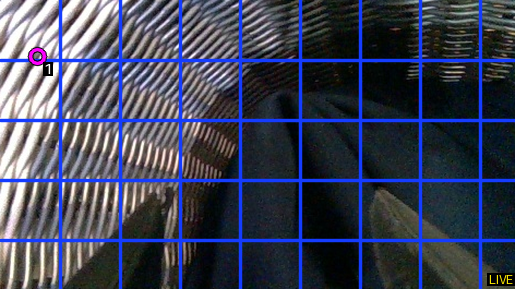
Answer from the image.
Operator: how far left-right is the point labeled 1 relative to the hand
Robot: Should be 92 mm to the left.
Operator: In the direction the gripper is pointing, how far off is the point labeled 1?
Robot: I'd say 106 mm.
